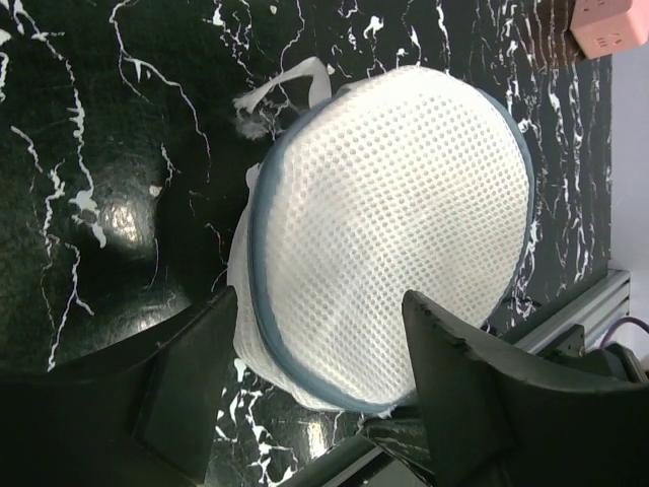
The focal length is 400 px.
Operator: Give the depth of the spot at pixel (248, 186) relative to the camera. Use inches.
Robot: 8.9
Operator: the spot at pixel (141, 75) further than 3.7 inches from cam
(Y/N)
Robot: Y.
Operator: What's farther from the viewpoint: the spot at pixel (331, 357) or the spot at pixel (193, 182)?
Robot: spot at pixel (193, 182)
